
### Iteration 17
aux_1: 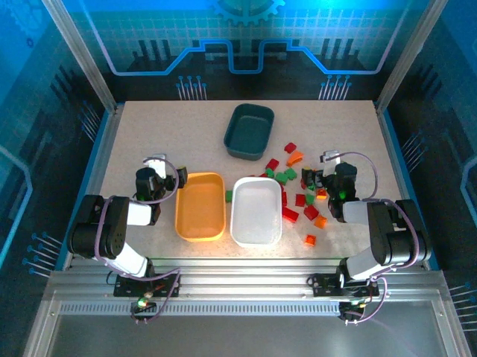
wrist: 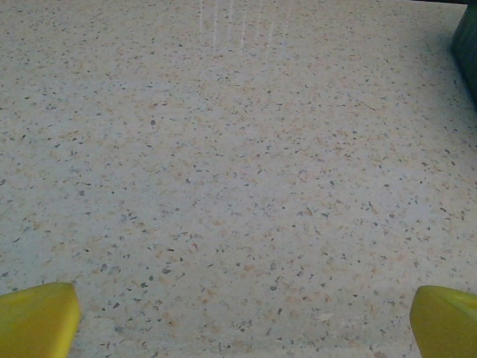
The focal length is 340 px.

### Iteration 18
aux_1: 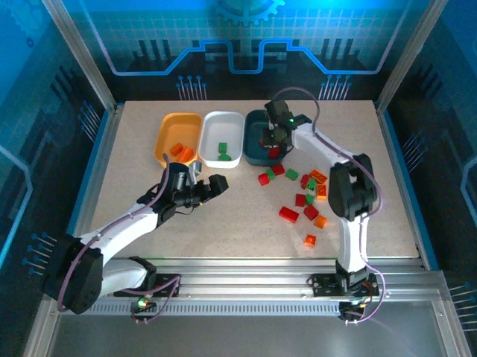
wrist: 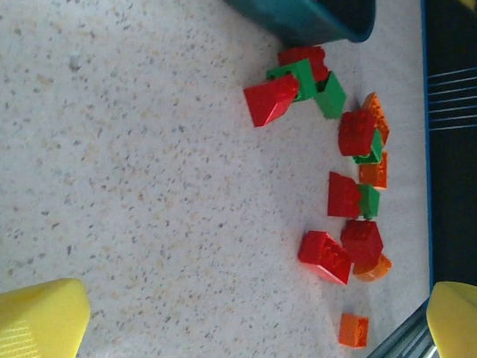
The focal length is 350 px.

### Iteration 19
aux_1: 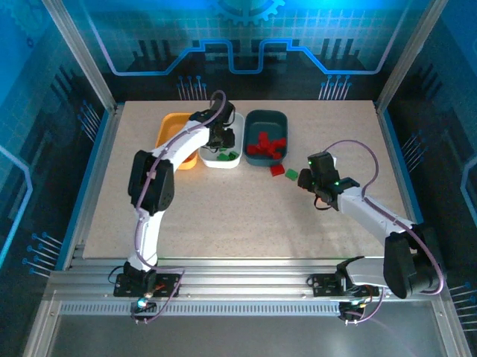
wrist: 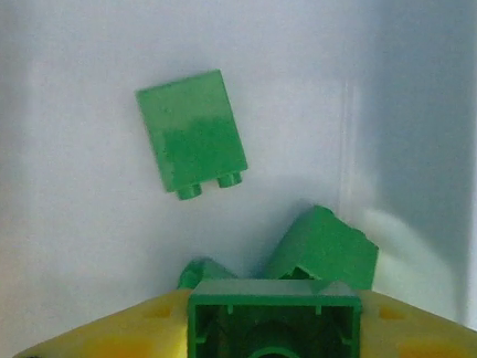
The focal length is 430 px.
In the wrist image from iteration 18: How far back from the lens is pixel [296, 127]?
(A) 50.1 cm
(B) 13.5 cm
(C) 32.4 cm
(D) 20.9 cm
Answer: (C)
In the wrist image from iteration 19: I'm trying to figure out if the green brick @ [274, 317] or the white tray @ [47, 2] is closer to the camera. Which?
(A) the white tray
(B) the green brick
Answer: (B)
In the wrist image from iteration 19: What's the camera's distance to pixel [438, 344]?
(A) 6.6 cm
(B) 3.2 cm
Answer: (A)
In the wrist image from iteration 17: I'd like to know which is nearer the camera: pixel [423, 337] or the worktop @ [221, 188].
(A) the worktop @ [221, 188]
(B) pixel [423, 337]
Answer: (B)
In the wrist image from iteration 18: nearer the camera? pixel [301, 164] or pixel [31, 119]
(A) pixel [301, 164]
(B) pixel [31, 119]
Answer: (B)
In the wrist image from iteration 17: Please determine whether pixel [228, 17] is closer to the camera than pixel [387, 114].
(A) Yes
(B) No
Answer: (B)
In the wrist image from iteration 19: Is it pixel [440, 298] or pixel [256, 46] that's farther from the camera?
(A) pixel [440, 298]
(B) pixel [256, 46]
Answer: (B)
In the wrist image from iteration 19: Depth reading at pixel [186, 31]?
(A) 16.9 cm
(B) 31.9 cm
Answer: (A)
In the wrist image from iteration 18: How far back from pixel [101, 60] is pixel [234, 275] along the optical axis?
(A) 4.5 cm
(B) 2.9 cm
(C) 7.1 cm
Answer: (C)
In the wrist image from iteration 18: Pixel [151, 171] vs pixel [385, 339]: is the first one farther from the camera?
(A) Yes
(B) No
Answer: (B)
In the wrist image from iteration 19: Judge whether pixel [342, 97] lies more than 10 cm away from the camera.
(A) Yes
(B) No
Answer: (A)
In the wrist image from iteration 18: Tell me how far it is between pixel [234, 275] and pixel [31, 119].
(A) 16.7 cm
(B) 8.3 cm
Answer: (A)
